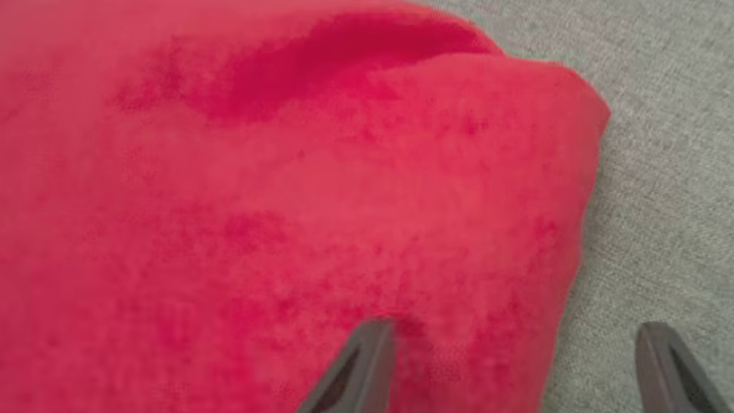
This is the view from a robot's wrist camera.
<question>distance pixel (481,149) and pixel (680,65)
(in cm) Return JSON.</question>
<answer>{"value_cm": 7.4}</answer>
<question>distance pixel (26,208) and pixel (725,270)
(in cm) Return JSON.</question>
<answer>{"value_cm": 15.3}</answer>
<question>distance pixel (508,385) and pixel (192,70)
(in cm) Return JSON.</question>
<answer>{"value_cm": 9.2}</answer>
